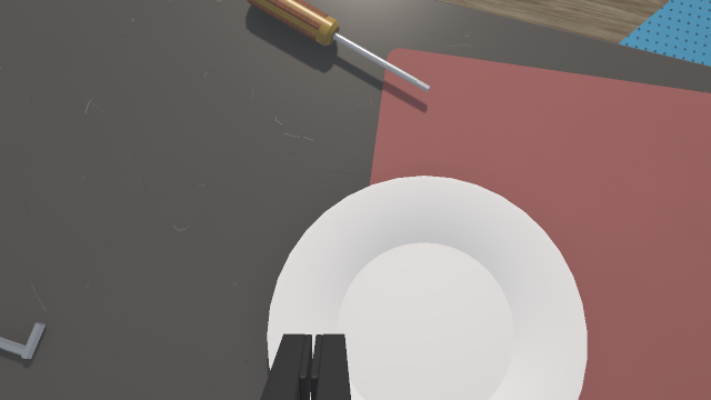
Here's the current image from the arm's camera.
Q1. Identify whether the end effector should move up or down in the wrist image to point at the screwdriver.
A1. For the jaws to point directly at the screwdriver, the camera frame direction is up.

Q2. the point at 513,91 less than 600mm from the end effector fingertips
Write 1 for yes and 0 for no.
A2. 1

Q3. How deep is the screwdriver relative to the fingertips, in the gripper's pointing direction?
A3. Projected onto the approach axis, the distance from the fingertips to the screwdriver comes to 250mm.

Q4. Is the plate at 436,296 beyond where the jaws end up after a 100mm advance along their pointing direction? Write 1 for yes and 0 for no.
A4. 1

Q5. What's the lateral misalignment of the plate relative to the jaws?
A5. The lateral shift required before the jaws line up with the plate is 68mm to the right.

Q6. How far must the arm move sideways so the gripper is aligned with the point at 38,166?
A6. The sideways correction needed to align the end effector with the point at 38,166 is 210mm to the left.

